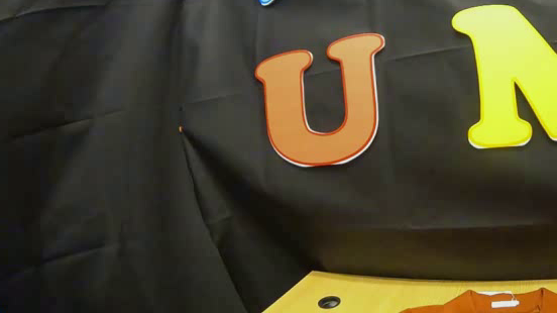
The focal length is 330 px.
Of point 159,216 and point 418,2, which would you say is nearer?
point 418,2

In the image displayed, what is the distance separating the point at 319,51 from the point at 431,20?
253 mm

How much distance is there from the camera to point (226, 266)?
902mm

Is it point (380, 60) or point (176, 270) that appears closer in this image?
point (380, 60)

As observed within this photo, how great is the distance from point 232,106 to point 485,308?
2.529ft

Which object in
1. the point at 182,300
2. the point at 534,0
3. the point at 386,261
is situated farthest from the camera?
the point at 182,300

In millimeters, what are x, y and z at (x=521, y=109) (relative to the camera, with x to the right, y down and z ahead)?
(386, -105, 418)

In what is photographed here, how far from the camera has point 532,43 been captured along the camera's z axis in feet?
1.28

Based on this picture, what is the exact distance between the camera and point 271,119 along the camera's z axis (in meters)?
0.76

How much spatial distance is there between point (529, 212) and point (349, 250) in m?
0.42

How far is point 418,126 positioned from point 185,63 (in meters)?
0.69

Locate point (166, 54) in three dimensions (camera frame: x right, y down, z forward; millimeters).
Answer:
(-354, -336, 876)

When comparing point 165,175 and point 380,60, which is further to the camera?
point 165,175

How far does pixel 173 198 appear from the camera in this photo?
87.2cm

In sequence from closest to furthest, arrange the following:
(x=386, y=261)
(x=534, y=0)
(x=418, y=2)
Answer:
(x=534, y=0) → (x=418, y=2) → (x=386, y=261)

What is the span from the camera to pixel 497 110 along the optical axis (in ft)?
1.46

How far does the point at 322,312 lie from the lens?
0.62 m

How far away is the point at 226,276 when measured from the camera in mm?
900

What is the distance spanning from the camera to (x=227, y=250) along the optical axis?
89.8 centimetres

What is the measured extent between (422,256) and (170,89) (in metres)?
0.83

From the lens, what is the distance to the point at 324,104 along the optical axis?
2.222 feet

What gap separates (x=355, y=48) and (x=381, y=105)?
0.499ft

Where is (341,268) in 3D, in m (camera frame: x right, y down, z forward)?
(0.147, 0.319, 0.762)
